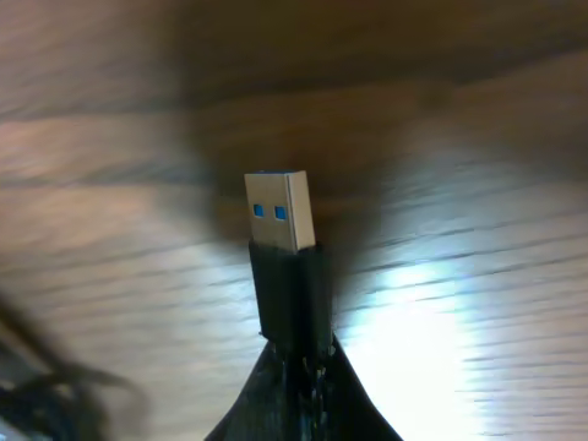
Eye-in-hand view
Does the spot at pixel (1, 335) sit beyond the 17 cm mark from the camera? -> no
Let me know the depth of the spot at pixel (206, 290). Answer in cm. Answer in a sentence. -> Looking through the camera, the spot at pixel (206, 290) is about 9.7 cm away.
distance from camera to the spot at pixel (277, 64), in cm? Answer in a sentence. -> The distance between the lens and the spot at pixel (277, 64) is 6.7 cm.
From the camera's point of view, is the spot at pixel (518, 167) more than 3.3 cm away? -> yes
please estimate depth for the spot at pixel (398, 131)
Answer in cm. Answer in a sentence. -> The camera depth at the spot at pixel (398, 131) is 7.0 cm.
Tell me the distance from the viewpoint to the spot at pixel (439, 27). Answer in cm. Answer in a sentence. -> The spot at pixel (439, 27) is at a depth of 6.1 cm.
